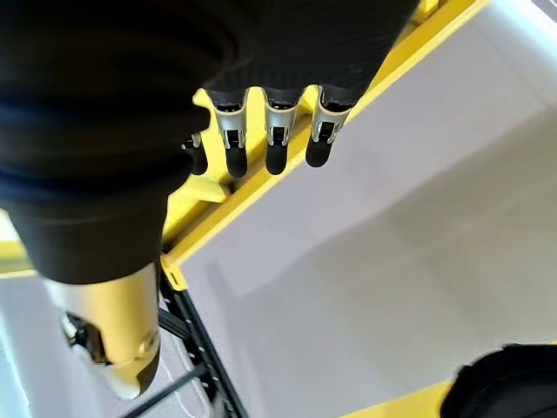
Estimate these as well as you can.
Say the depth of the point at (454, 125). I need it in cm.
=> It's about 57.0 centimetres away.
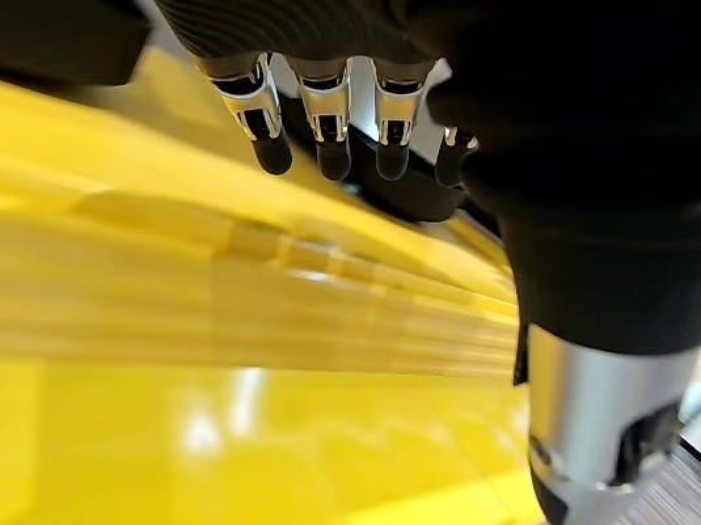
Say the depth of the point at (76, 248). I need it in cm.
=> It's about 10.3 centimetres away.
